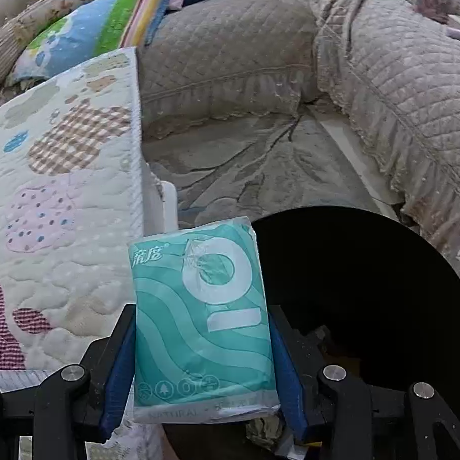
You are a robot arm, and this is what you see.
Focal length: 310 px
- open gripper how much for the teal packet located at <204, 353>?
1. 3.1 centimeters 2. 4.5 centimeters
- 2. 4.5 centimeters
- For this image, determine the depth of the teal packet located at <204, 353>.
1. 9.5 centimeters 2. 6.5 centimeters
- 1. 9.5 centimeters
